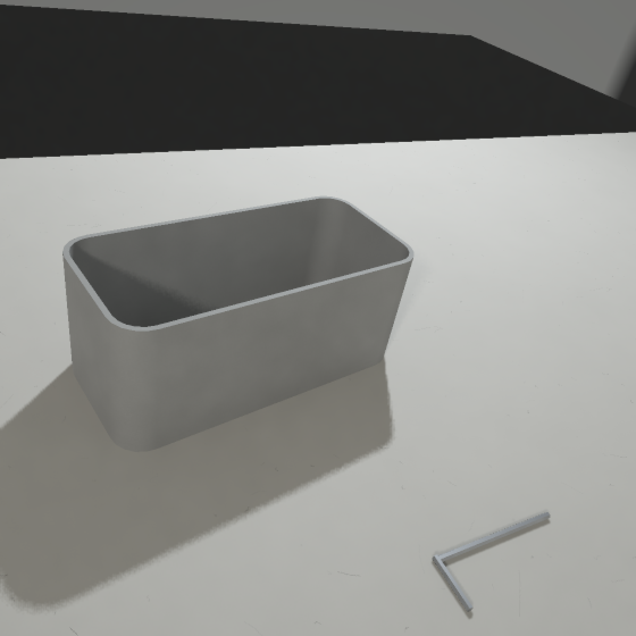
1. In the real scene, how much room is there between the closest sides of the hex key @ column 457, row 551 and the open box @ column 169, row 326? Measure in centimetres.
11.3 centimetres
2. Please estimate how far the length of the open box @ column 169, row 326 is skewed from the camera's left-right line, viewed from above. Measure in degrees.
36 degrees
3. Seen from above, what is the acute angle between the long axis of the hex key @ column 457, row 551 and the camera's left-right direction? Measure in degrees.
27 degrees
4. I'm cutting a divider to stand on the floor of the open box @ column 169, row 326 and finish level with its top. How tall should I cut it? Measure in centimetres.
7.0 centimetres
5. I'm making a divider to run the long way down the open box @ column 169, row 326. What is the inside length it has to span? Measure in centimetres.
16.8 centimetres
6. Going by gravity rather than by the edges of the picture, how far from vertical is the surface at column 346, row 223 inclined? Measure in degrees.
0 degrees
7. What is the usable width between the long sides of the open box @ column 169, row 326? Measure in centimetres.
7.6 centimetres
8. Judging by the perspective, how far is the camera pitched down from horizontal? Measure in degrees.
36 degrees
